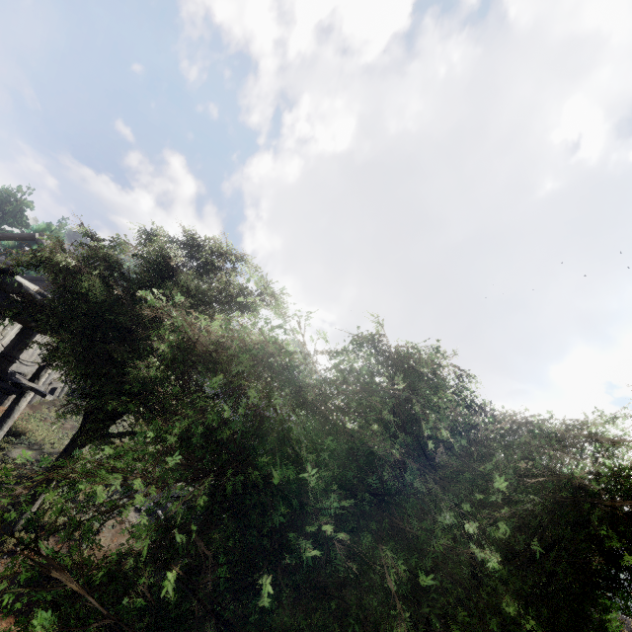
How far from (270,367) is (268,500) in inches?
34.0

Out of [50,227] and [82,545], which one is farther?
[50,227]

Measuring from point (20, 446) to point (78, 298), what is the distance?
890 cm

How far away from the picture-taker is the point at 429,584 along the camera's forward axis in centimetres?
142

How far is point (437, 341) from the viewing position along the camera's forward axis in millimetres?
3918

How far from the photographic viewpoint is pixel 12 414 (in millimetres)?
11406

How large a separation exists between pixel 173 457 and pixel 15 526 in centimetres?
1088

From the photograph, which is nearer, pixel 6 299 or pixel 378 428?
pixel 378 428

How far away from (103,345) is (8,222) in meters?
35.7

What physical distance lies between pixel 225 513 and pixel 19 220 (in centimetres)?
4299

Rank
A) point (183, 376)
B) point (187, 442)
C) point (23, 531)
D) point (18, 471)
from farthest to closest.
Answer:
point (18, 471), point (23, 531), point (183, 376), point (187, 442)

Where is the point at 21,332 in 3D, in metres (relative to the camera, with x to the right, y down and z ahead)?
(-9.62, 0.53, 10.31)

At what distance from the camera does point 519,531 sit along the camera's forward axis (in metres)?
3.40

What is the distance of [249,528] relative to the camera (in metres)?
1.53

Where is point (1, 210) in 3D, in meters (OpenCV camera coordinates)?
(-30.09, -10.06, 30.23)

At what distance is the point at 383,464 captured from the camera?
10.2 ft

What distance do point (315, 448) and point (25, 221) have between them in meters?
42.8

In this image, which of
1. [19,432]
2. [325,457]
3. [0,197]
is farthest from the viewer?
[0,197]

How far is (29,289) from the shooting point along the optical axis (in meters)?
10.8

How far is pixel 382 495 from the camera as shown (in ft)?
6.78

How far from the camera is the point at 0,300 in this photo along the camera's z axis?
869 cm

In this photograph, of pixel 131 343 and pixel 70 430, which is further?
pixel 70 430

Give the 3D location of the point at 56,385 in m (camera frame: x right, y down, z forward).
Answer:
(-14.23, 3.82, 17.34)
